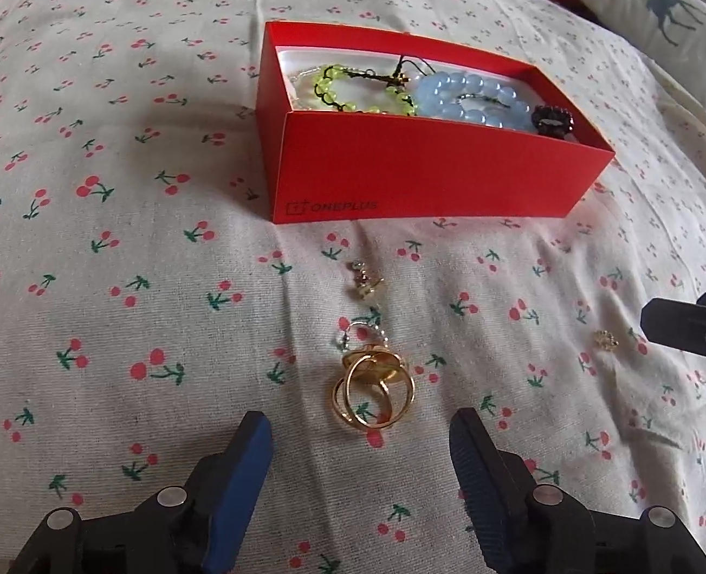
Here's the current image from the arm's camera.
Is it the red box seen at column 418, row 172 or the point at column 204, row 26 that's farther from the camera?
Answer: the point at column 204, row 26
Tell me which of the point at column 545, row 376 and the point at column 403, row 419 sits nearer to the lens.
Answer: the point at column 403, row 419
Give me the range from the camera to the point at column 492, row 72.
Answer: 0.224 m
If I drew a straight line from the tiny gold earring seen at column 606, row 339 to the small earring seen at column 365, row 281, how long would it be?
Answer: 0.129 m
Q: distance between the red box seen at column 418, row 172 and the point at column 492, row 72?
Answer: 0.124 m
